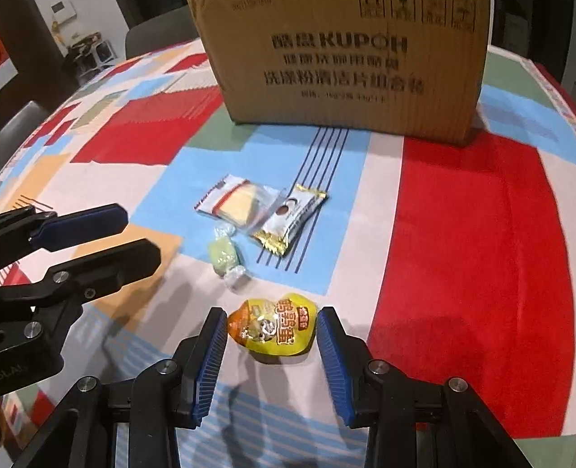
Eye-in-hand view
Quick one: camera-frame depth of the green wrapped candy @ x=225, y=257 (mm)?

roughly 172 mm

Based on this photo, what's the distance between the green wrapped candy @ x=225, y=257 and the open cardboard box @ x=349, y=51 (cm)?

roughly 17.4 cm

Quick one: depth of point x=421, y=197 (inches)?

roughly 7.3 in

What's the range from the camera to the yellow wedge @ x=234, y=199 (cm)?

roughly 19.7 cm

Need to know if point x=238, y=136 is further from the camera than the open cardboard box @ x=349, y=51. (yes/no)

yes

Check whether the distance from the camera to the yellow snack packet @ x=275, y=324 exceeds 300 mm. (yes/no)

no

